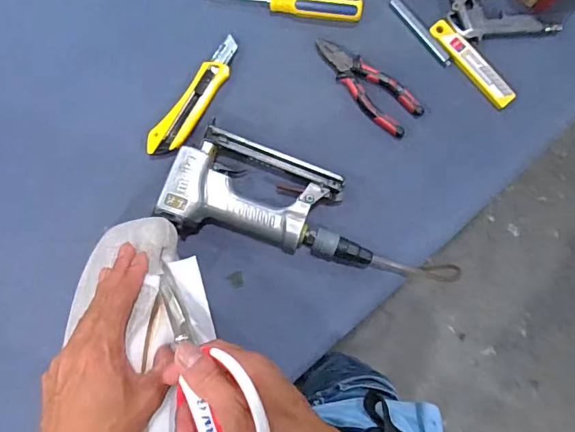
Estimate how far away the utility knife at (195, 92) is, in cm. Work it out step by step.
Opposite edges: (237, 43), (150, 155)
Real size across the view ~ 17.1 cm
Size in the image = sqrt((237 - 150)**2 + (155 - 43)**2) = 142 px
Focal length ~ 460 px
Depth = focal length * real size / size in the image = 460 * 17.1 / 142 = 55.4 cm
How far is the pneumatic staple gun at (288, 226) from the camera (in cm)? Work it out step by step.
Opposite edges: (170, 168), (453, 280)
Real size across the view ~ 35.9 cm
Size in the image = sqrt((453 - 170)**2 + (280 - 168)**2) = 304 px
Depth = focal length * real size / size in the image = 460 * 35.9 / 304 = 54.3 cm
